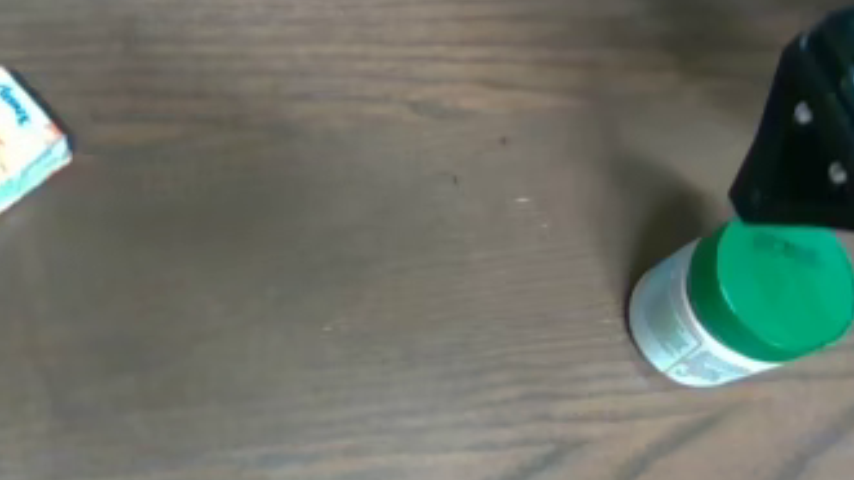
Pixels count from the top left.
Operator: How broad is the bottle near (744, 303)?
Robot: 6.4 centimeters
Operator: Give the true size of the bottle near (744, 303) along its longest axis.
Robot: 10.2 centimeters
